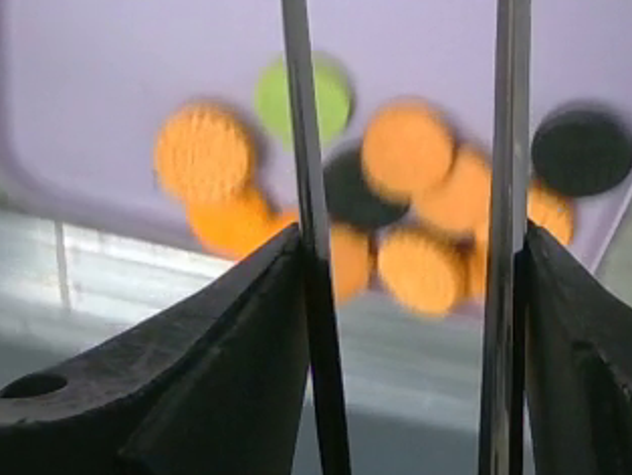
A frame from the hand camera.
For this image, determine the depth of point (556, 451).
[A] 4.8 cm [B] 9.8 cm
B
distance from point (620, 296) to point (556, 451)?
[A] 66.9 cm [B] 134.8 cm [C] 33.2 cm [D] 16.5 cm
C
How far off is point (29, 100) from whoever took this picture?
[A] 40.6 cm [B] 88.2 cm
A
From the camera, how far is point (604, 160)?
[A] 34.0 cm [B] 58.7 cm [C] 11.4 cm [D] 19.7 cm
A
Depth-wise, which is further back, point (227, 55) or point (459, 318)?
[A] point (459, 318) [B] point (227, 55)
A
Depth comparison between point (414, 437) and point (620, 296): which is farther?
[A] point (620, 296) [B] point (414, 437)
B
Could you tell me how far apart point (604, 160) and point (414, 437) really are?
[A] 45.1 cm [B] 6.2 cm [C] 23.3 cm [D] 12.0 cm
C
